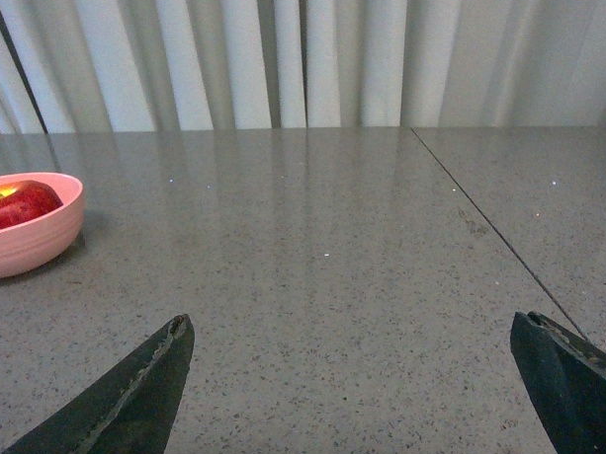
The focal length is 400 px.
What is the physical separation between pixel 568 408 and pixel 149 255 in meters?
0.34

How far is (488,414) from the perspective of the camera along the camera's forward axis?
208 mm

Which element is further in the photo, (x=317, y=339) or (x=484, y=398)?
(x=317, y=339)

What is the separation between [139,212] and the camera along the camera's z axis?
431 millimetres

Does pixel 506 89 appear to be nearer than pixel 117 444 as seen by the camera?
No

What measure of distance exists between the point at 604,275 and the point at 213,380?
316 millimetres

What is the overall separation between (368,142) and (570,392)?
0.59 metres

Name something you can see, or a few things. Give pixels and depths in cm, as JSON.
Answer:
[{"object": "bowl", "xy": [32, 241], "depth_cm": 29.7}]

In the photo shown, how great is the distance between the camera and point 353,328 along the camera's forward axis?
0.27 m

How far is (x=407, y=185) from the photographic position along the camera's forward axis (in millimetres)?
484

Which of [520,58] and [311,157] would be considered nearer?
[311,157]

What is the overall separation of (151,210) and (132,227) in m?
0.04

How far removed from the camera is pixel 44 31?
66.0 cm

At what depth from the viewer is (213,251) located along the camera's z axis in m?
0.36

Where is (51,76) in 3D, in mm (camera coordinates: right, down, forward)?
(-437, -263, 690)

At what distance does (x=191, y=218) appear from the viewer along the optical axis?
0.42m

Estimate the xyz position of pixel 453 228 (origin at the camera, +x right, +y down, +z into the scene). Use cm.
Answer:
(14.9, 0.1, 38.7)

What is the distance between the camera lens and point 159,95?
2.344ft
